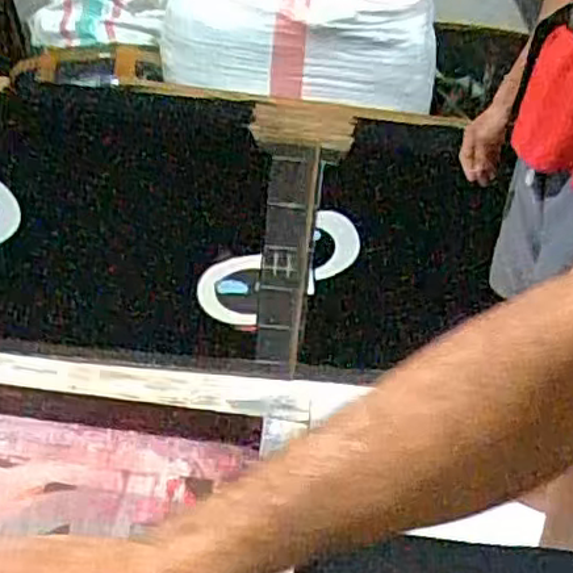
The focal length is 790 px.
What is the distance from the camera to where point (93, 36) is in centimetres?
196.0

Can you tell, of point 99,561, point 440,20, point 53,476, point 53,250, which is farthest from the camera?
point 440,20

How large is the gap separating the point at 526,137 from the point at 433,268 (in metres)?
0.648

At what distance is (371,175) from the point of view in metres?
1.623

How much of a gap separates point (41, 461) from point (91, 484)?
0.044 m

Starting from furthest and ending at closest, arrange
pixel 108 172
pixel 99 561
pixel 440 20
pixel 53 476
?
1. pixel 440 20
2. pixel 108 172
3. pixel 53 476
4. pixel 99 561

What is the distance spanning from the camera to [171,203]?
1573 millimetres

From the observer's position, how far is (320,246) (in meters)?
1.685

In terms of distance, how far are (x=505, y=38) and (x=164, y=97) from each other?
1317mm

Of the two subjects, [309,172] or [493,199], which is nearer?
[309,172]

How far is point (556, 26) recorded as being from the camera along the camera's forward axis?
1.083 m

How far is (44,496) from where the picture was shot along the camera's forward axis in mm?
593

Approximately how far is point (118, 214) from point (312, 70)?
0.493 metres

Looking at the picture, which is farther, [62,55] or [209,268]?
[62,55]

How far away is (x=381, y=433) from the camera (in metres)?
0.374

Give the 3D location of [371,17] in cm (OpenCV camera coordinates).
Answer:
(17.0, -54.1, 156.7)

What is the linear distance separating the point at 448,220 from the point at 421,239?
7.5 cm

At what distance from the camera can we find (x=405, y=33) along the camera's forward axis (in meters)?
1.609

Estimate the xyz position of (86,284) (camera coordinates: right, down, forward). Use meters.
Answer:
(-0.435, -0.005, 1.746)

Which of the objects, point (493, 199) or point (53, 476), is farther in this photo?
point (493, 199)

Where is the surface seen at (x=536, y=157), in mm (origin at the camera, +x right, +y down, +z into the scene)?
(358, -185, 1107)

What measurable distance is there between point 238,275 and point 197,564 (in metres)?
1.337

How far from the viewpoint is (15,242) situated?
169.0 centimetres
